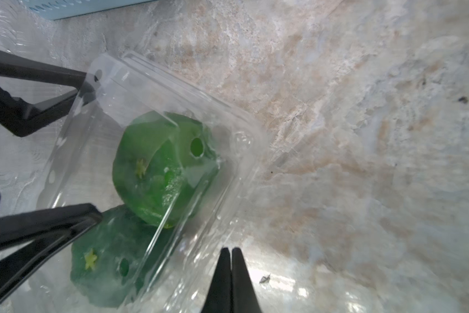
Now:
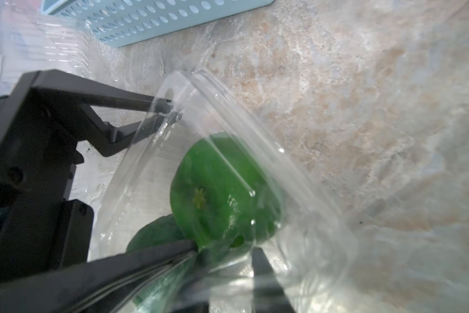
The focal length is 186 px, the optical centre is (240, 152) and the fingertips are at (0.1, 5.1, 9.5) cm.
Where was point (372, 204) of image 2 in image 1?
[279, 157]
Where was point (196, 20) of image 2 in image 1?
out of view
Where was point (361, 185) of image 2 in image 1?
[272, 143]
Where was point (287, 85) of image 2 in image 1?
[219, 62]
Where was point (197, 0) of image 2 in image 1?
out of view
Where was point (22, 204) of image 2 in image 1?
out of view
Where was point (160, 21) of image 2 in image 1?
out of view
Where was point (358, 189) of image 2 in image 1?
[270, 147]
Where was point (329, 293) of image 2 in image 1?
[253, 235]
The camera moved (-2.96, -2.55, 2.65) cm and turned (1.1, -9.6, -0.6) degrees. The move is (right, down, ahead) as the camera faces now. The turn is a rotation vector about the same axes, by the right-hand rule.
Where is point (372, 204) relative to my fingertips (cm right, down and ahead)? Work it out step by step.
Match in image 1: (279, 157)
Lens distortion: small
With the camera's turn undone = (279, 157) rotated by (-1.1, 9.6, 0.6) degrees = (313, 162)
Disparity in x = 313 - 372 = -59 px
Pixels from centre = 313 - 240 = 73 px
Depth = (focal length × move right - pixels from centre × move ahead) / disparity = (186 × (-2.96) - 73 × 2.65) / (-59) = (-550.56 - 193.45) / (-59) = -744.01 / (-59) = 12.6 cm
Right of the camera ≈ 9.0 cm
Down from the camera ≈ 3.3 cm
From the fingertips = (right, down, depth) - fingertips = (9.0, 3.3, 12.6) - (0.1, 5.1, 9.5) = (8.9, -1.8, 3.1) cm
Between the fingers? no
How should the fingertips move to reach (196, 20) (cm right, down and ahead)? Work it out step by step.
Match in image 1: out of view, so can't triangulate
Depth ≈ 18.5 cm
Right of the camera ≈ -4.5 cm
Down from the camera ≈ -12.2 cm
From the fingertips = (right, down, depth) - fingertips = (-4.5, -12.2, 18.5) - (0.1, 5.1, 9.5) = (-4.6, -17.3, 9.0) cm
Between the fingers? no
